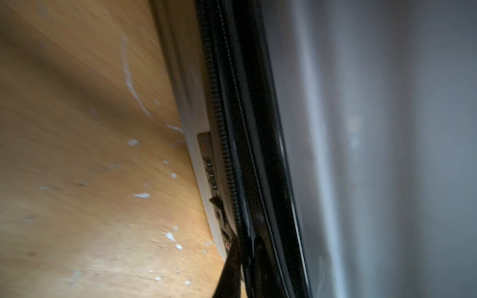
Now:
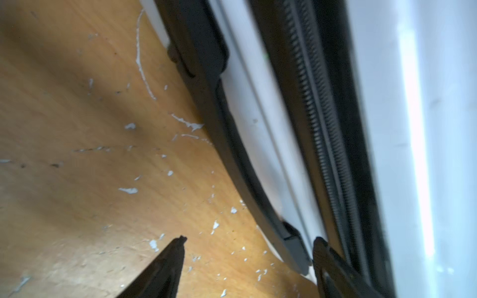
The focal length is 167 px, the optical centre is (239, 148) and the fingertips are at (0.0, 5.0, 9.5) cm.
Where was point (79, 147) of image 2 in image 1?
[96, 167]
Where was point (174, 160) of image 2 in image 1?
[175, 164]
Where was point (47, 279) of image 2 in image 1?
[93, 271]
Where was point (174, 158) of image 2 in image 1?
[175, 162]
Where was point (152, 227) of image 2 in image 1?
[166, 222]
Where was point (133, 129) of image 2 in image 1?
[135, 144]
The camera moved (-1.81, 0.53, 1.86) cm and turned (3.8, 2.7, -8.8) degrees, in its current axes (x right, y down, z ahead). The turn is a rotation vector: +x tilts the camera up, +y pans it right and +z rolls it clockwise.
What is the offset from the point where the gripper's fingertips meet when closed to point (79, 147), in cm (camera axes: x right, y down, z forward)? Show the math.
Match in image 1: (96, 167)
Lens distortion: small
Without the rotation = (96, 167) rotated by (-3.8, -2.7, 8.8) degrees = (79, 155)
Shift in y = 155 − 147 = 8 px, too small to triangulate
Estimated depth ≈ 11.0 cm
Right of the camera ≈ -10.7 cm
Down from the camera ≈ -0.1 cm
From the fingertips = (right, down, depth) − fingertips = (-10.7, -0.1, 11.0) − (0.0, 5.0, 9.5) = (-10.7, -5.1, 1.5) cm
Between the fingers? no
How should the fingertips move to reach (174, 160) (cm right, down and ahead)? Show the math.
Match in image 1: (175, 164)
Lens distortion: small
Without the rotation = (175, 164) rotated by (-3.8, -2.7, 8.8) degrees = (163, 165)
Shift in x = 163 − 174 = -11 px
Pixels from centre = 163 − 239 = -76 px
Depth = (focal length × move right − pixels from centre × move ahead) / shift = (167 × (-1.81) − (-76) × 1.86) / (-11) = (-302.27 − (-141.36)) / (-11) = -160.91 / (-11) = 14.6 cm
Right of the camera = (x − centre x) × depth / focal length = (174 − 239) × 14.6 / 167 = -5.7 cm
Down from the camera = (y − centre y) × depth / focal length = (160 − 148) × 14.6 / 167 = 1.0 cm
From the fingertips = (right, down, depth) − fingertips = (-5.7, 1.0, 14.6) − (0.0, 5.0, 9.5) = (-5.7, -4.0, 5.1) cm
Between the fingers? no
